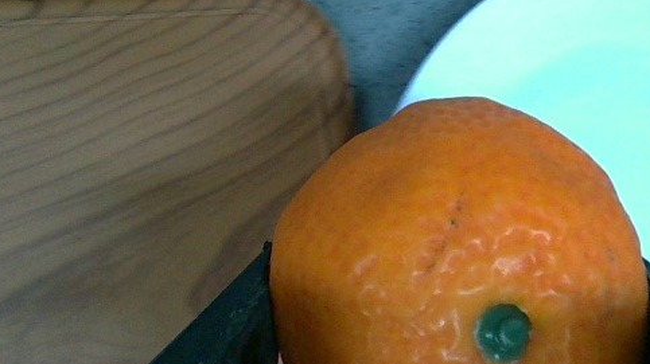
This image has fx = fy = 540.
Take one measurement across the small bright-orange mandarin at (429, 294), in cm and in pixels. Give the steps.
Actual size ≈ 6.0 cm
Endpoints: (272, 294), (647, 294)
Size in the image = 647 - 272 = 375 px
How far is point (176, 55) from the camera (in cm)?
17.6
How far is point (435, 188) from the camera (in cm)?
7.8
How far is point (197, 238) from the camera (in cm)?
17.5
